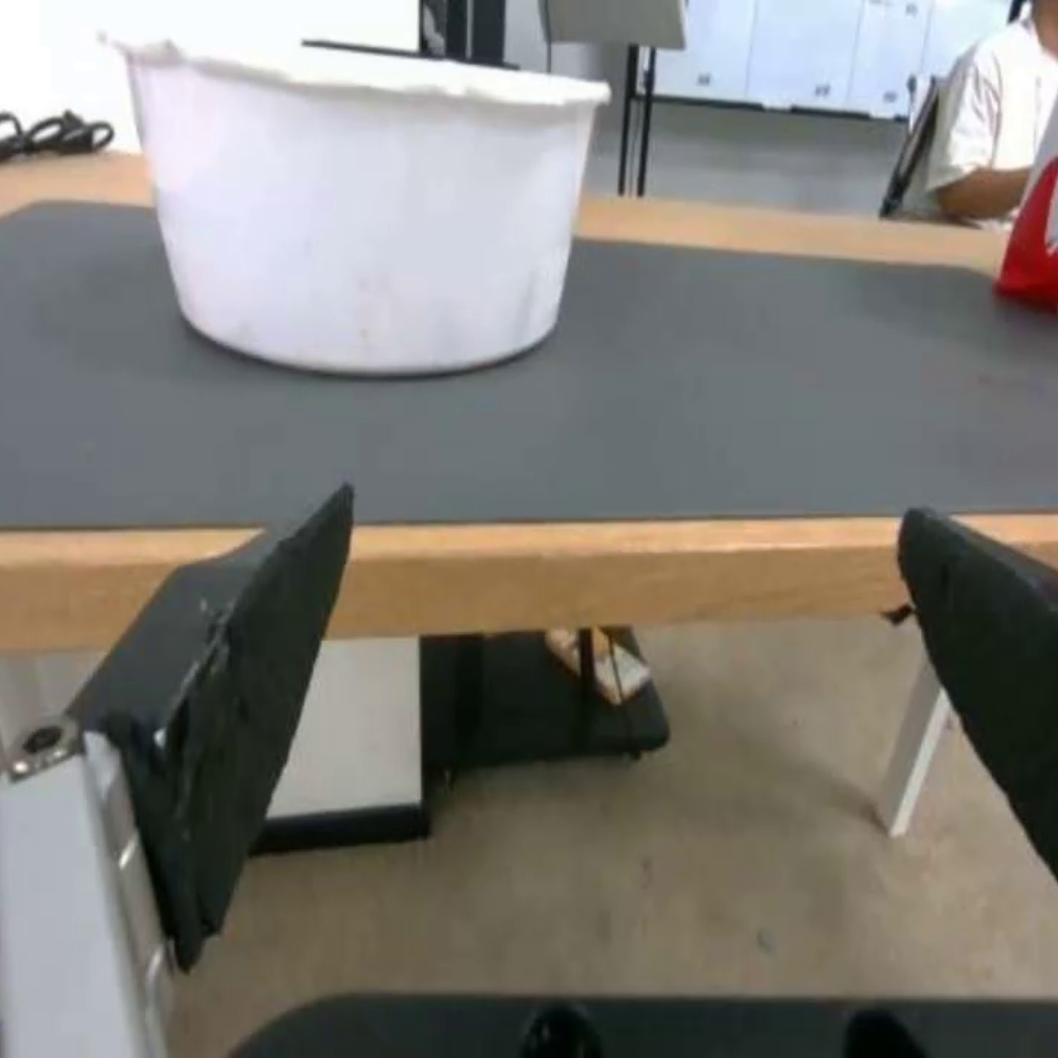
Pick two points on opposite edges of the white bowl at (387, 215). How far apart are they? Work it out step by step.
Real span ≈ 18.2 cm
Edges: (154, 190), (570, 236)
Span in the image = √((570 − 154)² + (236 − 190)²) = 419 px
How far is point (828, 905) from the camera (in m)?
1.144
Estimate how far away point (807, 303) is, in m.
0.496
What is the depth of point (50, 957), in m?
0.060
